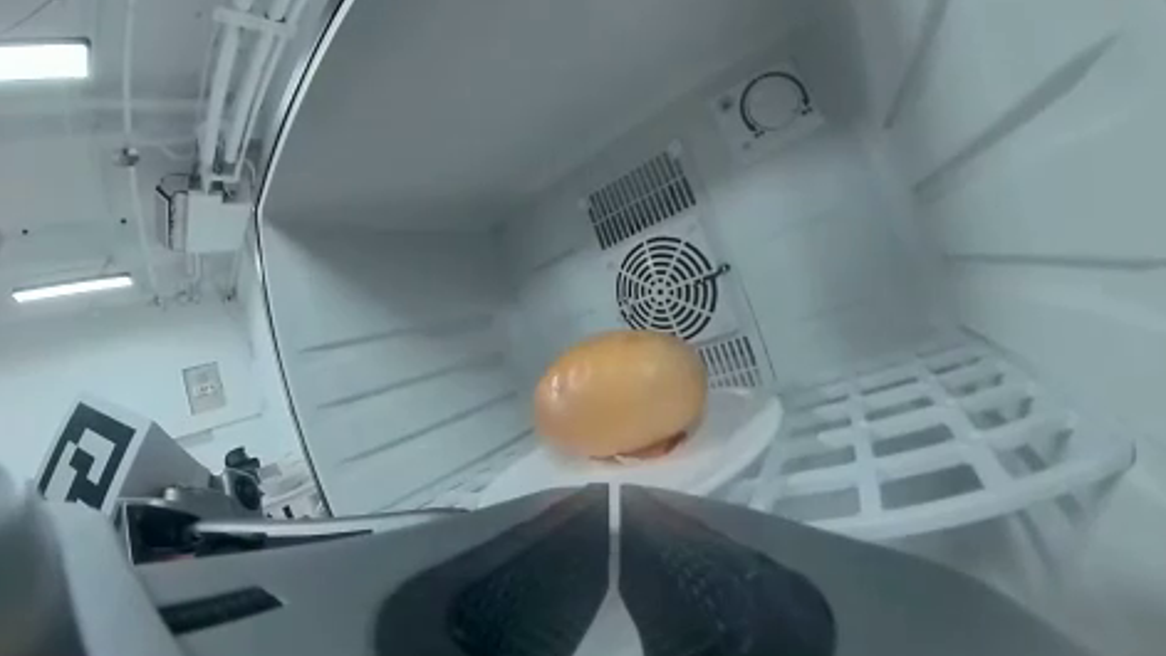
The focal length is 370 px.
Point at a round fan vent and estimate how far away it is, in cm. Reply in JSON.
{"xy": [664, 278], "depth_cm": 28.2}
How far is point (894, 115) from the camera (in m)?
0.15
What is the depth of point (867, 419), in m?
0.14
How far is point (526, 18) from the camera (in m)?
0.16
